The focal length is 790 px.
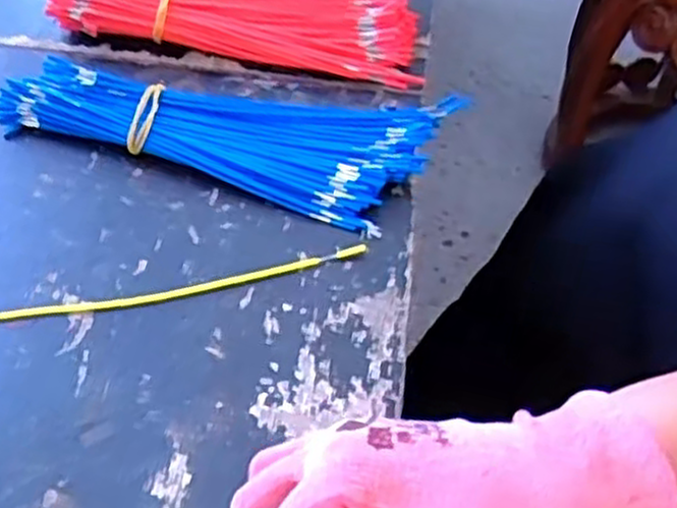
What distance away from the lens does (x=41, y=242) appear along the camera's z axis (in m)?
0.420

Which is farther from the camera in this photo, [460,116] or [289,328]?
[460,116]

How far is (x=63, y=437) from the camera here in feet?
1.170

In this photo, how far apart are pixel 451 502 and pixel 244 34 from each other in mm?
332

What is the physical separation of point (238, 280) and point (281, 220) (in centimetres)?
4.6

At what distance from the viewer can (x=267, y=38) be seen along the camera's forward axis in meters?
0.500

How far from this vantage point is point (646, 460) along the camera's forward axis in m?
0.283

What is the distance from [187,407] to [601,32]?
32.53 inches

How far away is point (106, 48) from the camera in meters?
0.510

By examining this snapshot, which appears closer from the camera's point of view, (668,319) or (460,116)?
(668,319)

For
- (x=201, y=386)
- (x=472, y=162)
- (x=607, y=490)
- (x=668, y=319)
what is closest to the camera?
(x=607, y=490)

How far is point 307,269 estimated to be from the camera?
0.417 metres

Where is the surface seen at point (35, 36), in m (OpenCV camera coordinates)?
(-0.211, -0.152, 0.523)

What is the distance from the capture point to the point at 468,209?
1176 millimetres

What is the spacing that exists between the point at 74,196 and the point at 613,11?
76.1cm

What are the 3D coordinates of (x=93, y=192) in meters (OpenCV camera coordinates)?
(-0.142, -0.035, 0.443)

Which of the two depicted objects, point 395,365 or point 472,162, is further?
point 472,162

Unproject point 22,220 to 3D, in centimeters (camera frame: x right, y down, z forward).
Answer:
(-17.9, -1.9, 42.9)

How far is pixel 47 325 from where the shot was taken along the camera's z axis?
15.30 inches

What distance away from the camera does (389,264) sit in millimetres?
422

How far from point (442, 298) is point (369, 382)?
0.724 meters

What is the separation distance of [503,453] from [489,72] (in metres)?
1.159

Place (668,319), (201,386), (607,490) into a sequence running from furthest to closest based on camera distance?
(668,319), (201,386), (607,490)
